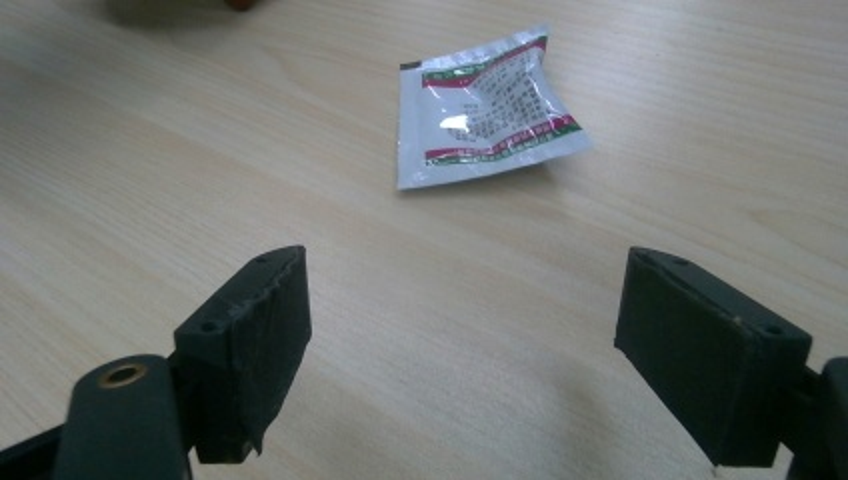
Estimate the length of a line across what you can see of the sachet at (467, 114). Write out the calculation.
Real size: about 6.2 cm
Edges: (398, 134), (552, 90)
Size in the image = sqrt((552 - 398)^2 + (134 - 90)^2) = 160 px
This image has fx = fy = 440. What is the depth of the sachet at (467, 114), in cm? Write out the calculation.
Depth = focal length * real size / size in the image = 440 * 6.2 / 160 = 17.1 cm
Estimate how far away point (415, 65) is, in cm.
20.5
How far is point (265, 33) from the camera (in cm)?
23.3
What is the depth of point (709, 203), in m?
0.15
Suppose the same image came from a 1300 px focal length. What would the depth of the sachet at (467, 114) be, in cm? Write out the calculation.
Depth = focal length * real size / size in the image = 1300 * 6.2 / 160 = 50.4 cm
